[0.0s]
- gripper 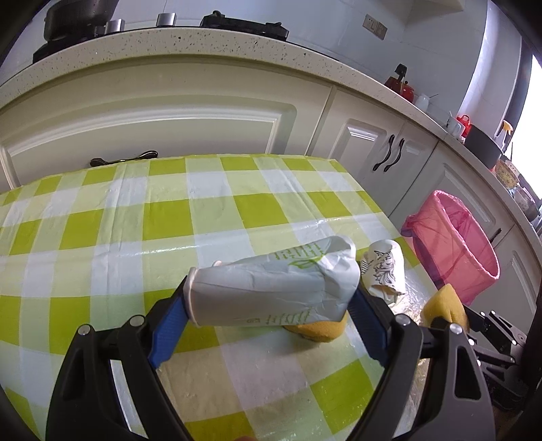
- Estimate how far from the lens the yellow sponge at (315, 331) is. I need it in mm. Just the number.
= 143
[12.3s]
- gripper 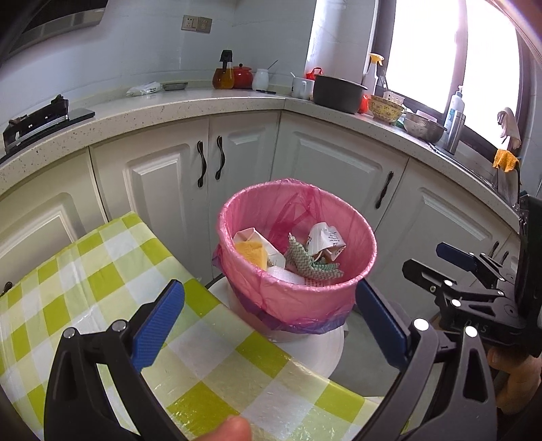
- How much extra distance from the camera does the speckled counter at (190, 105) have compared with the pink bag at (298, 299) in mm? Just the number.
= 143
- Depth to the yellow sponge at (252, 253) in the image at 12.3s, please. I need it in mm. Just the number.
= 316
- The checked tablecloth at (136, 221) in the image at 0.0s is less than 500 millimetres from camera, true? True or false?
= True
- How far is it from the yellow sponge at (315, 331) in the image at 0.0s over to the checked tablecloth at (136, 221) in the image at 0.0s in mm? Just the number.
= 211
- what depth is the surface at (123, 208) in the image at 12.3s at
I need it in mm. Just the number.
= 373
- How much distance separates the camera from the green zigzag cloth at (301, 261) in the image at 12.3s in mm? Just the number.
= 339
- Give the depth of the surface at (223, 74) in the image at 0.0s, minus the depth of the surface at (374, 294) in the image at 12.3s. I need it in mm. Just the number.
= 156
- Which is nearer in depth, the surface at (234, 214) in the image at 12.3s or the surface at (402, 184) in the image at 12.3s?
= surface at (234, 214) in the image at 12.3s
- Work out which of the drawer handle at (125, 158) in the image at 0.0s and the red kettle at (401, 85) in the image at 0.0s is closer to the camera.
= drawer handle
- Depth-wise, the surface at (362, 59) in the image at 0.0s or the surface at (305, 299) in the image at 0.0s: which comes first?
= surface at (305, 299) in the image at 0.0s
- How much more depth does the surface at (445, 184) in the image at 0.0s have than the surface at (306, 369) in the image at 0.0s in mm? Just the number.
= 445
